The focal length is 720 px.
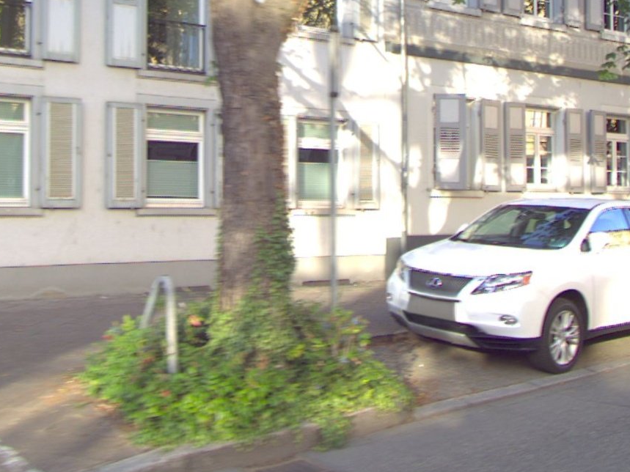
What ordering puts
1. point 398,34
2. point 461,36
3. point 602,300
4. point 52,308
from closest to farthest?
point 602,300, point 52,308, point 398,34, point 461,36

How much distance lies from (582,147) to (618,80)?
2.02 metres

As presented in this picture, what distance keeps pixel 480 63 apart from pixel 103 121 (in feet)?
26.5

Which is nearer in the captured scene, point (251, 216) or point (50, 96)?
point (251, 216)

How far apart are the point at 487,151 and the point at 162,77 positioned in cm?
713

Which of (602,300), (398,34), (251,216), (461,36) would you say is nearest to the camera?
(251,216)

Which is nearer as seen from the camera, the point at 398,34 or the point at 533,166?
the point at 398,34

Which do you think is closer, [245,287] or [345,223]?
[245,287]

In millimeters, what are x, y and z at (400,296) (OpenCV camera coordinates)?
(888, 611, 7919)

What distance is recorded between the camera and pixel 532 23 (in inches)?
621

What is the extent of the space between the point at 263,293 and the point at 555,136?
40.7 ft

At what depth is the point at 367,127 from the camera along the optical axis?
13.2m

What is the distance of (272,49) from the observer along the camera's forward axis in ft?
18.3

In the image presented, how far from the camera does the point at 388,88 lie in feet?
44.5

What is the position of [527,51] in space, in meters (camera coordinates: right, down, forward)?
(4.48, -3.78, 15.64)

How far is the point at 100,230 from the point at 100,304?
5.17 feet

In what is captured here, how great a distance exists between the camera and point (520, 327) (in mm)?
7273

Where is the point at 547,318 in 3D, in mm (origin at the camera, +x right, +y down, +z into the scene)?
(2330, 790, 7672)

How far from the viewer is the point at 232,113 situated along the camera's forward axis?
536cm

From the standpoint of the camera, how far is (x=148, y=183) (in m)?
11.2

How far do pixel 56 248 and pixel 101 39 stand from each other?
306 cm

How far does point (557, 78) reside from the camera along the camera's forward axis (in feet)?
53.1

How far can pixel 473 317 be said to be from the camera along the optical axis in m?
7.38
